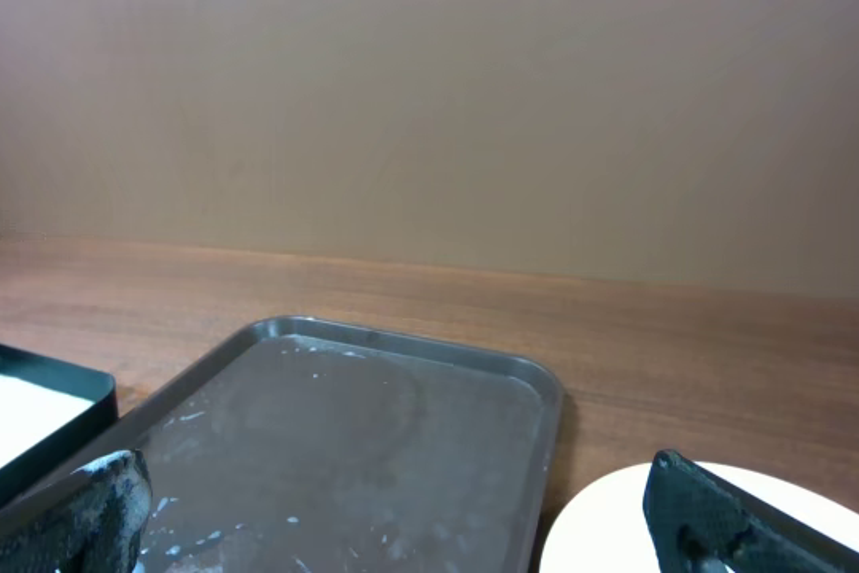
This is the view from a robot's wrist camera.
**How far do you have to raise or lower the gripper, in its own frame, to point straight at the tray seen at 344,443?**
Down: 18.0 cm.

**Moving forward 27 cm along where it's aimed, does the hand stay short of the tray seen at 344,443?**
Nope.

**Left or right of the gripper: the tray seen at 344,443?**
left

